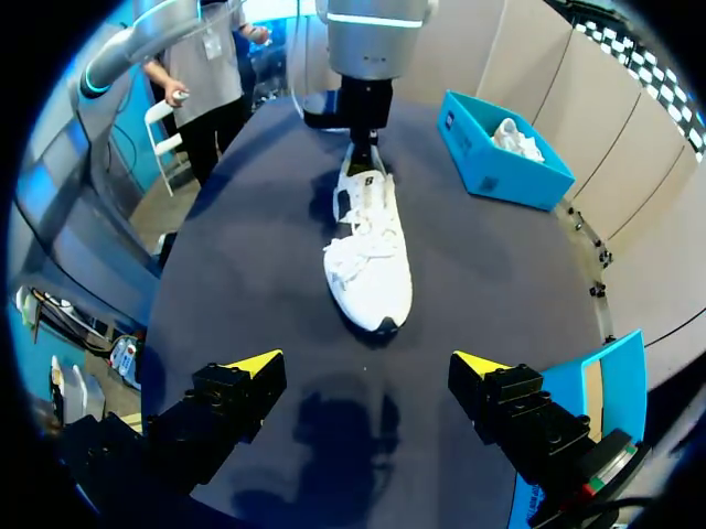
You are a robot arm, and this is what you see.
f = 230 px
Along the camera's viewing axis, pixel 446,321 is 0.34 m out.
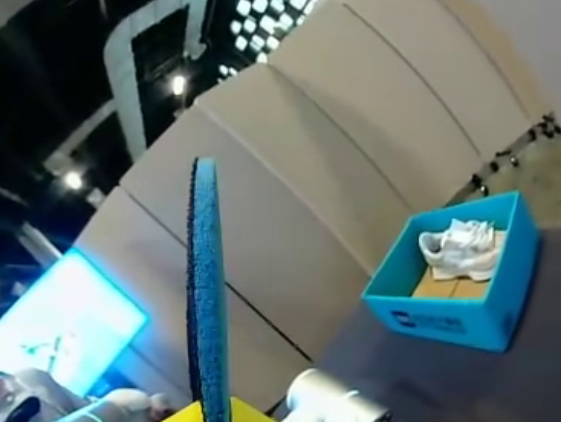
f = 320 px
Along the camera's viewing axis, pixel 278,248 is 1.94 m out.
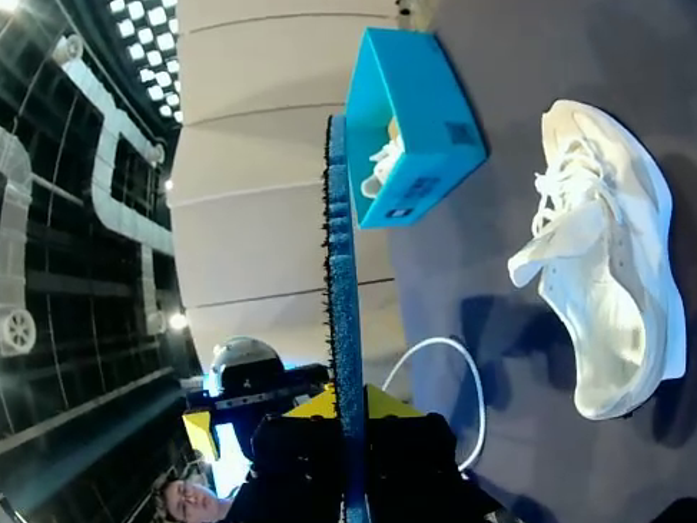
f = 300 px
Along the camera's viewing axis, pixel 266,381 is 0.26 m out.
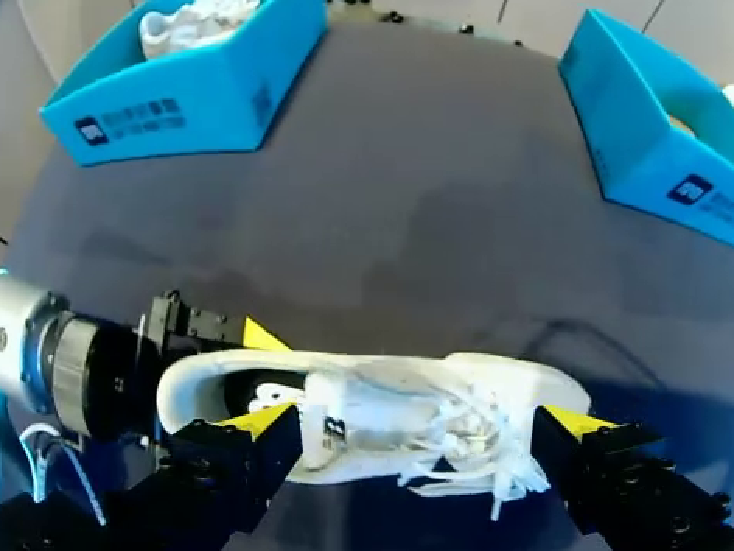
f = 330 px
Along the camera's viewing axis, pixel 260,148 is 0.34 m out.
